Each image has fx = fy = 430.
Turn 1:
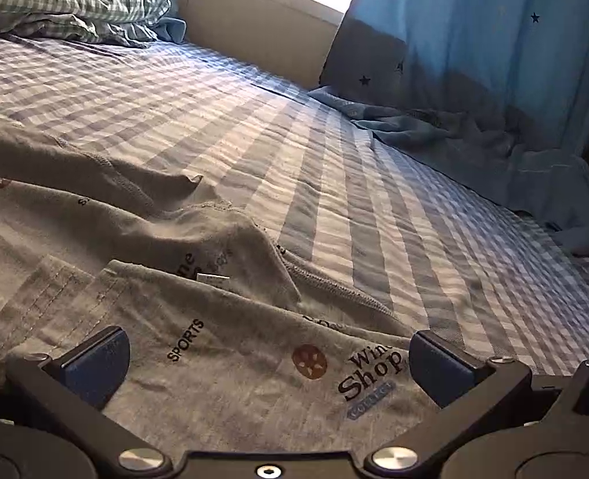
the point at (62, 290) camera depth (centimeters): 16
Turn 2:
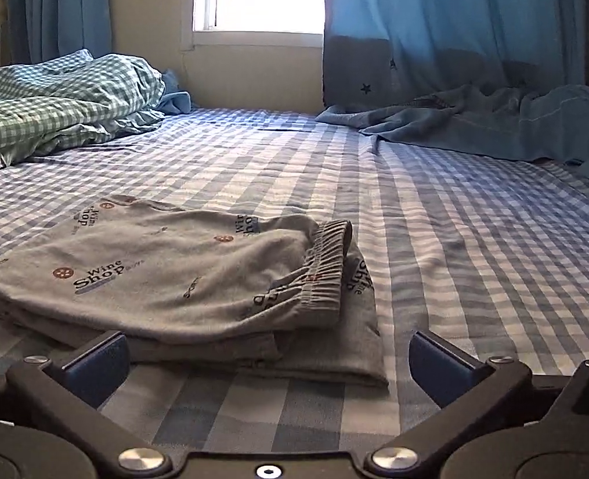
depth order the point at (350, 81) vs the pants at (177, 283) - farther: point at (350, 81)
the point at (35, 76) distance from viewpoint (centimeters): 96
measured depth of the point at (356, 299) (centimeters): 28
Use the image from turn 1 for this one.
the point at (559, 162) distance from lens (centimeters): 111
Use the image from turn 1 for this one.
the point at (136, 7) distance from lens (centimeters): 80
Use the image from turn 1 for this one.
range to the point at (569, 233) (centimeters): 90
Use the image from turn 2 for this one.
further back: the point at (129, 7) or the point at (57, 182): point at (129, 7)
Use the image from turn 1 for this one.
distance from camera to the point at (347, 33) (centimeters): 122
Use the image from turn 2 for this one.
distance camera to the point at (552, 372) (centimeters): 25
